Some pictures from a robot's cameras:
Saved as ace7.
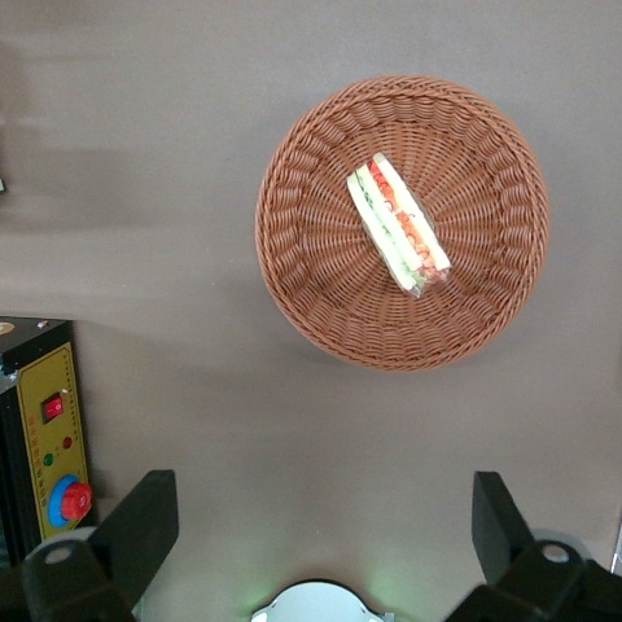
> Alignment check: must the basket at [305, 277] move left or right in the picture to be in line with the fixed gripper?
right
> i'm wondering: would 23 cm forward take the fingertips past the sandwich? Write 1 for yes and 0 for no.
0
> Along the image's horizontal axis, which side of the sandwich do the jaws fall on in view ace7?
left
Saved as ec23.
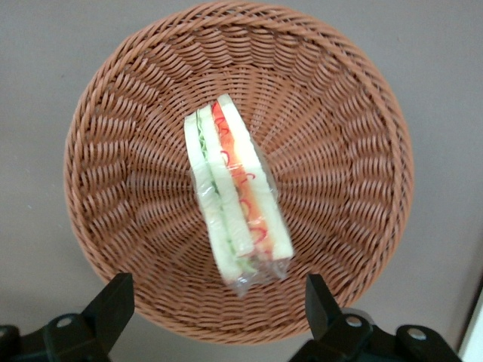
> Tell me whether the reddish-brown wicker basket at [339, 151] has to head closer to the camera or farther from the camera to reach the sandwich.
closer
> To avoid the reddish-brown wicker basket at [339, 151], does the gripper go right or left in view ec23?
left
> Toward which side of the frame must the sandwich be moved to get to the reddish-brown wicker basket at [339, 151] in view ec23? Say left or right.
right
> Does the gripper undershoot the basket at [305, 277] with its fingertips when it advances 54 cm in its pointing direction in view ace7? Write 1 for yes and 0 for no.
0
